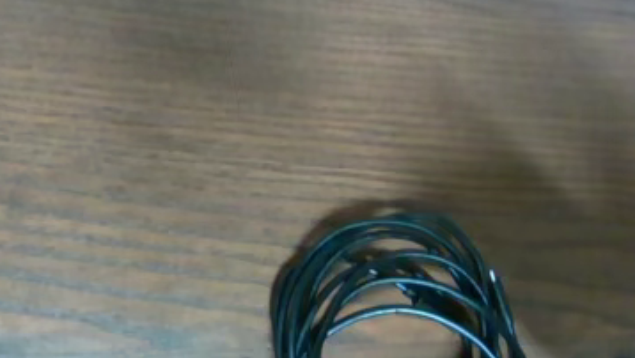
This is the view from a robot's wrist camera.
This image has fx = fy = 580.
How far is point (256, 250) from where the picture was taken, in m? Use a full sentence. Relative to the camera, point (256, 250) sits at a depth of 0.297 metres.
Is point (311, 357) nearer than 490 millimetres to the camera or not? Yes
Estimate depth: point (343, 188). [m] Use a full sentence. From the lens, point (343, 188) is about 0.318 metres away.
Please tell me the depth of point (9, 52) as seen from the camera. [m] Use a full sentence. In this image, the depth of point (9, 52) is roughly 0.271 metres.
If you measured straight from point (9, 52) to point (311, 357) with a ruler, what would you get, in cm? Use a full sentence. The actual distance between point (9, 52) and point (311, 357) is close to 21.4 centimetres.
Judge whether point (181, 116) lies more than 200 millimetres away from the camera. Yes
